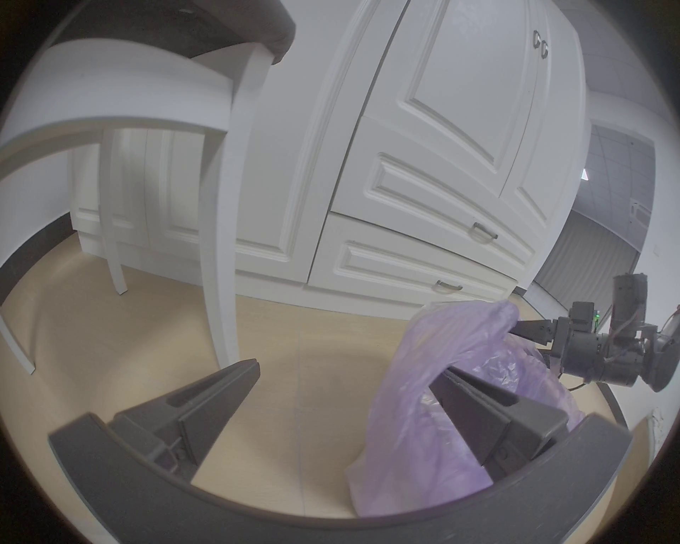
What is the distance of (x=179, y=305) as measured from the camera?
338mm

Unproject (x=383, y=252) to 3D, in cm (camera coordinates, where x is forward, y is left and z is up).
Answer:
(41.2, -9.9, 4.6)

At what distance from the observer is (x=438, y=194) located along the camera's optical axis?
13.48 inches

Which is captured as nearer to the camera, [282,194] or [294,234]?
[282,194]

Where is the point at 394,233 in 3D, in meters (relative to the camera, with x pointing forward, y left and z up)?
(0.386, -0.120, 0.085)

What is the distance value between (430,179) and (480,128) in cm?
18.2

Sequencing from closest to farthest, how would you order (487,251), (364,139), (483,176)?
(364,139) < (483,176) < (487,251)

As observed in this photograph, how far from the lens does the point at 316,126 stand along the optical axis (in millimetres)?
257

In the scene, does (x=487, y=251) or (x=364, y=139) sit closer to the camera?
(x=364, y=139)

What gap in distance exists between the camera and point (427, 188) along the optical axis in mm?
333

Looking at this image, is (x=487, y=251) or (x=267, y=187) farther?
(x=487, y=251)

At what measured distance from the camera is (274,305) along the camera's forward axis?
454 millimetres

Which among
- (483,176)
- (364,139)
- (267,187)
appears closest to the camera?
(364,139)

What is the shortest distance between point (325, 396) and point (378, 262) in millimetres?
306

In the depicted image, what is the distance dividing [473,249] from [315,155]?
17.85 inches

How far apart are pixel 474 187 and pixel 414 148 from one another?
17.9cm

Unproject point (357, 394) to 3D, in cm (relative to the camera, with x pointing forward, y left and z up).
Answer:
(32.0, -3.5, -23.8)

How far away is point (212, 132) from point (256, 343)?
0.36 m

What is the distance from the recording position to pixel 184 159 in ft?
0.80

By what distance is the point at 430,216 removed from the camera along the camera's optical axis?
369 mm

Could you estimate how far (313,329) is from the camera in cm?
43.3

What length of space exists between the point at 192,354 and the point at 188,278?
0.706 feet

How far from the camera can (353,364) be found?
378mm
